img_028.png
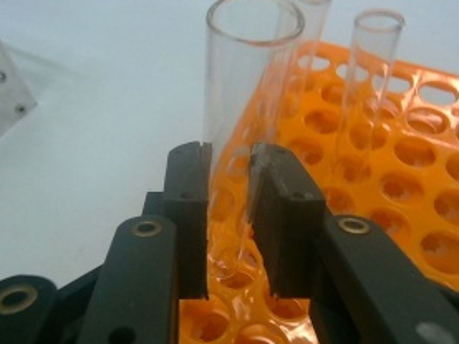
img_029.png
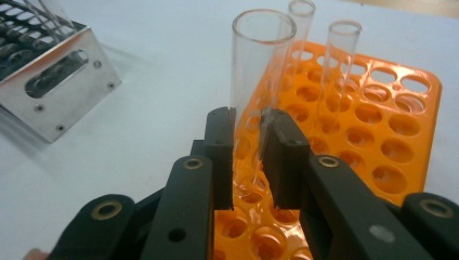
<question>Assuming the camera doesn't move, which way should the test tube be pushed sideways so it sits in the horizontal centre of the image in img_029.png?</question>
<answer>left</answer>
